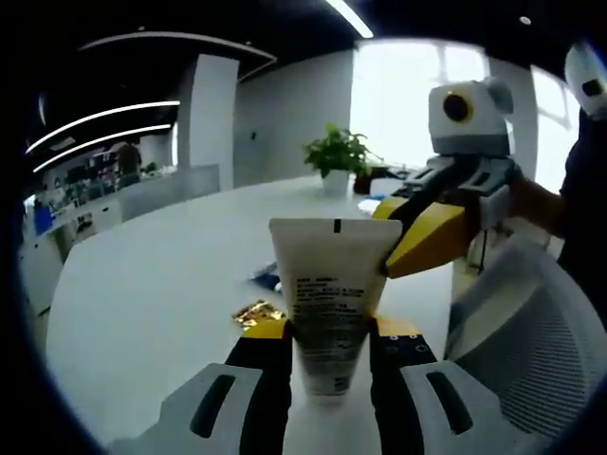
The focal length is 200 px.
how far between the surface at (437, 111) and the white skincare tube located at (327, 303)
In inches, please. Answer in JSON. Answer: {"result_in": 6.7}
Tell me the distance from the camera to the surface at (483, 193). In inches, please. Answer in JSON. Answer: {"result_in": 3.3}
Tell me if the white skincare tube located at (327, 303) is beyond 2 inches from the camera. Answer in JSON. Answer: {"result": true}
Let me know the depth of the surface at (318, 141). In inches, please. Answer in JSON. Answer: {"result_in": 38.2}
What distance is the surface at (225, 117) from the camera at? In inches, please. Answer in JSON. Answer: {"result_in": 84.2}
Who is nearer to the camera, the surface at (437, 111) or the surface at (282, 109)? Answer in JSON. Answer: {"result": "surface at (437, 111)"}
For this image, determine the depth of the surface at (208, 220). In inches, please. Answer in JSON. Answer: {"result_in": 24.0}
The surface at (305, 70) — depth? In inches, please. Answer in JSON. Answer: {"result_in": 82.0}
